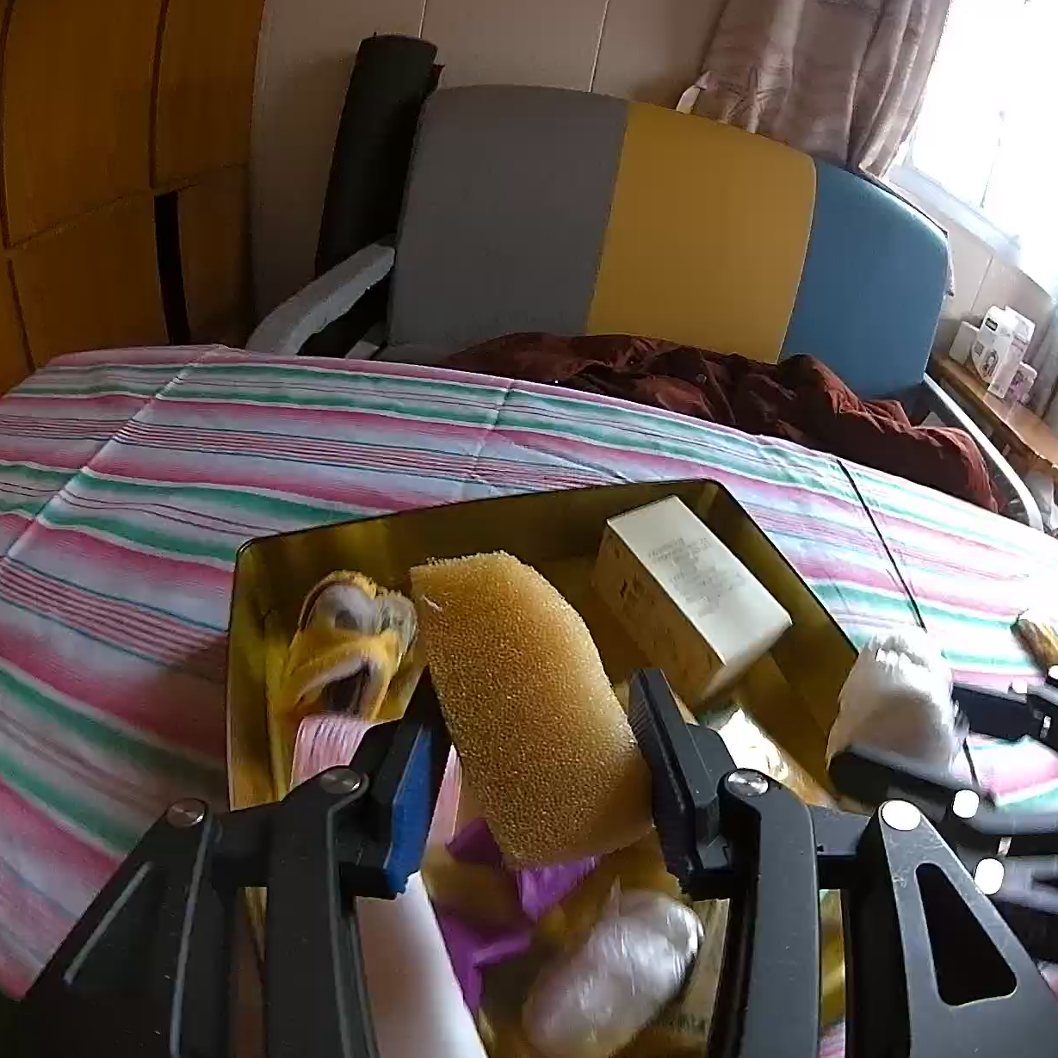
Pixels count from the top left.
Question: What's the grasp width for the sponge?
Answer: 32 millimetres.

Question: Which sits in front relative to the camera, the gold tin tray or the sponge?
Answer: The sponge.

